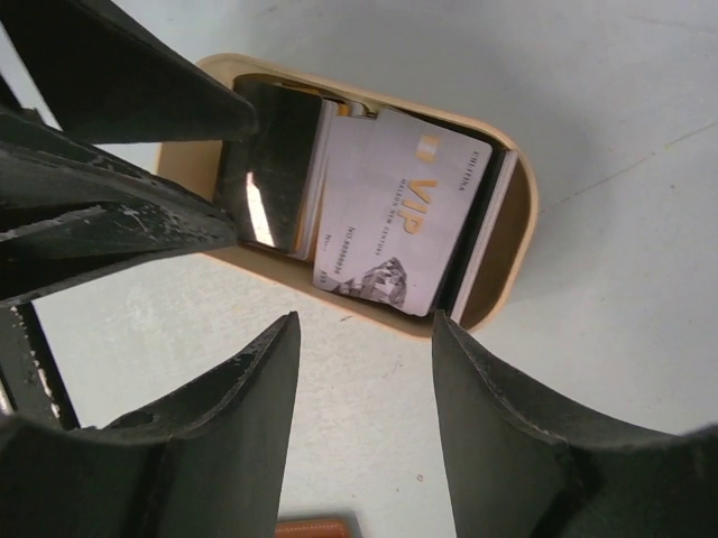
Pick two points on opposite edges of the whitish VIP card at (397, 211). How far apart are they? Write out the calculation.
Actual size ≈ 7.0 cm
Endpoints: (323, 188), (462, 231)
Size in the image = √((462 − 323)² + (231 − 188)²) = 145 px
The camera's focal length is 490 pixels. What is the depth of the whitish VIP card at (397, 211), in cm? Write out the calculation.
Distance = focal length × actual size / size in the image = 490 × 7.0 / 145 = 23.7 cm
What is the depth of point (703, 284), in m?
0.225
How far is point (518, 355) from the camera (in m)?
0.256
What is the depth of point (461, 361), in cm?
10.3
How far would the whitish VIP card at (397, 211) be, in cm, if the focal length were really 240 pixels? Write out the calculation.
Distance = focal length × actual size / size in the image = 240 × 7.0 / 145 = 11.6 cm
